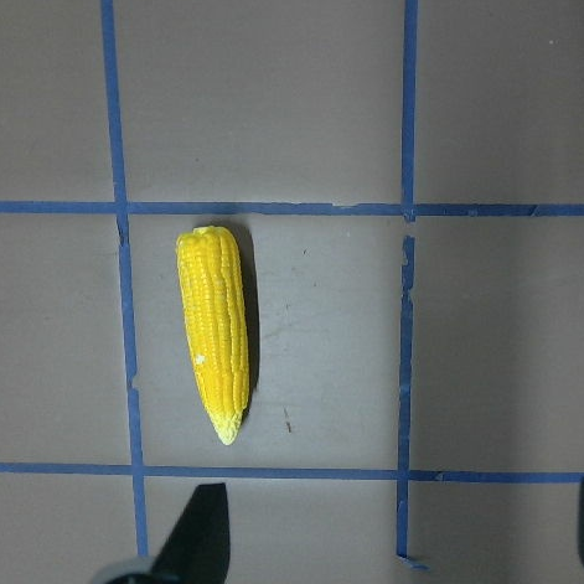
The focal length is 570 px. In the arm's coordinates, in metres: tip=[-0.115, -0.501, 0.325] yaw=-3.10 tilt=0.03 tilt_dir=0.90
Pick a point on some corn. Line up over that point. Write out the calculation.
Corn: at (208, 261)
Going straight down, the gripper lands at: (378, 303)
Offset right in the picture ~ -0.131 m
Offset up in the picture ~ 0.043 m
Picture right, in the arm's axes = (cos(yaw), sin(yaw)) = (cos(-3.10), sin(-3.10)) = (-0.999, -0.042)
Picture up, in the arm's axes = (-sin(yaw), cos(yaw)) = (0.042, -0.999)
Move = offset right * picture right + offset up * picture up = -0.131 * (-0.999, -0.042) + 0.043 * (0.042, -0.999) = (0.133, -0.037) m
Target = tip + move = (-0.115, -0.501) + (0.133, -0.037) = (0.018, -0.538) m
Length of the move = sqrt(0.133**2 + (-0.037)**2) = 0.138 m
Lined up before the move (within 0.02 m)? 0.138 >= 0.02, so no
